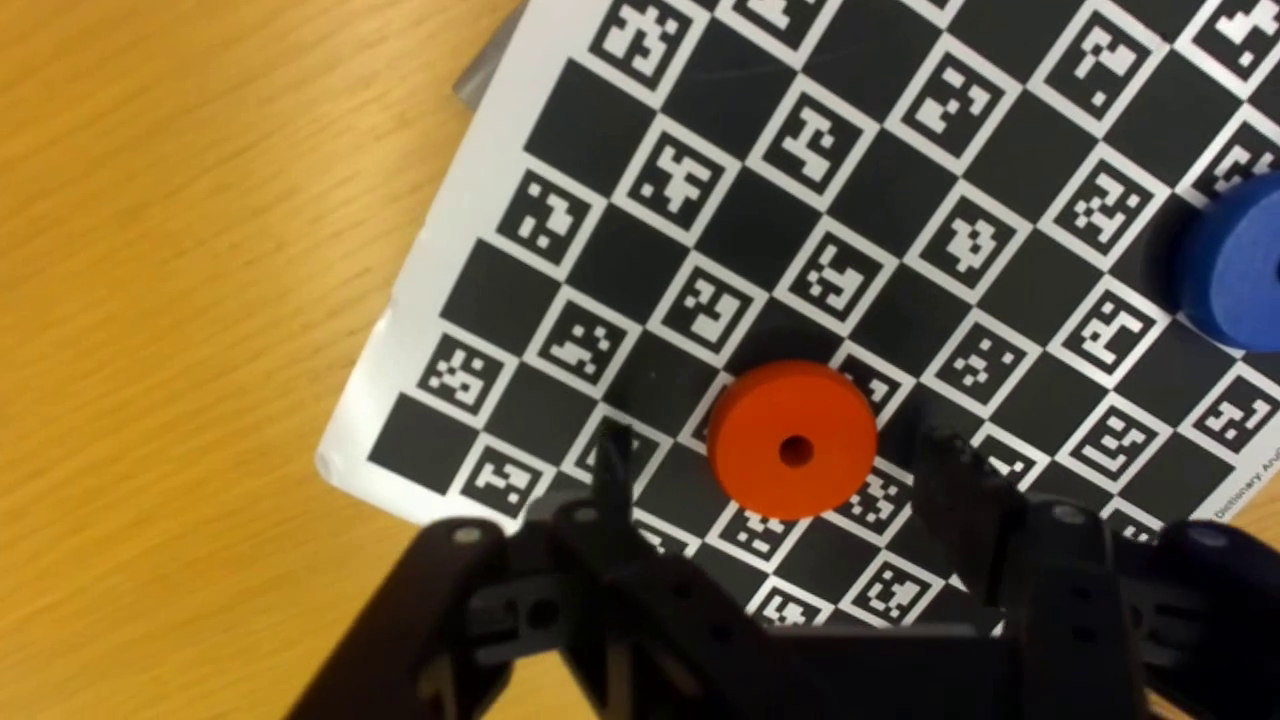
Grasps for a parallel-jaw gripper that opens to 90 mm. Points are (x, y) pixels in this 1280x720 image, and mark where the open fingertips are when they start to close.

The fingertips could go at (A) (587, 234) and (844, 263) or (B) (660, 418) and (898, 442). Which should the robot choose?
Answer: B

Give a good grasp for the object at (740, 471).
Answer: [[664, 476], [911, 377]]

